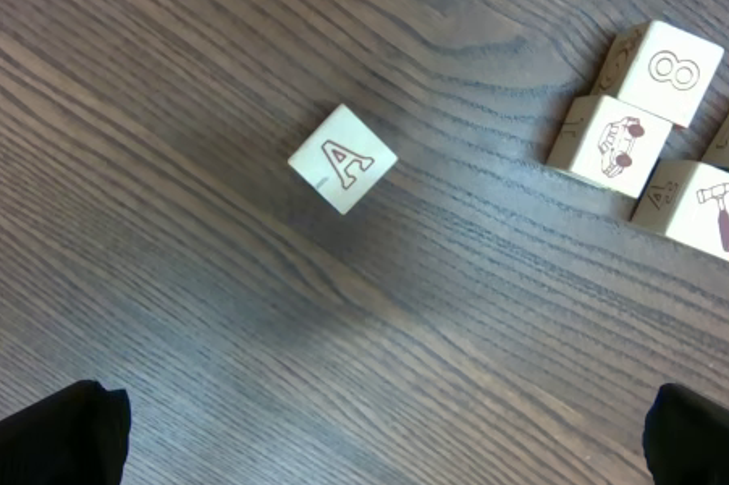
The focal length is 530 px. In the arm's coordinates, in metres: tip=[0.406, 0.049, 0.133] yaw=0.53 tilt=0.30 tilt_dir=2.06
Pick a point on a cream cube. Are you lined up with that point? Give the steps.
Cream cube: pixel (341, 160)
Spot straight below the gripper: (361, 258)
Gap right in the image ≈ -0.007 m
Gap up in the image ≈ 0.043 m
Image right, in the arm's axes = (cos(yaw), sin(yaw)) = (cos(0.53), sin(0.53)) = (0.863, 0.506)
Image up, in the arm's axes = (-sin(yaw), cos(yaw)) = (-0.506, 0.863)
Move = gap right · image right + gap up · image up = -0.007 · (0.863, 0.506) + 0.043 · (-0.506, 0.863) = (-0.028, 0.034) m
Goal = tip + move = (0.406, 0.049) + (-0.028, 0.034) = (0.378, 0.083) m
Length of the move = √((-0.028)² + 0.034²) = 0.044 m
Lined up (within 0.02 m)? 0.044 ≥ 0.02, so no
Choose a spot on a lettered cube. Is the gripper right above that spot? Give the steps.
Lettered cube: pixel (611, 139)
Spot straight below the gripper: (361, 258)
Gap right in the image ≈ 0.092 m
Gap up in the image ≈ 0.052 m
Image right, in the arm's axes = (cos(yaw), sin(yaw)) = (cos(0.53), sin(0.53)) = (0.863, 0.506)
Image up, in the arm's axes = (-sin(yaw), cos(yaw)) = (-0.506, 0.863)
Move = gap right · image right + gap up · image up = 0.092 · (0.863, 0.506) + 0.052 · (-0.506, 0.863) = (0.053, 0.091) m
Goal = tip + move = (0.406, 0.049) + (0.053, 0.091) = (0.459, 0.140) m
Length of the move = √(0.053² + 0.091²) = 0.105 m
Lined up (within 0.02 m)? 0.105 ≥ 0.02, so no
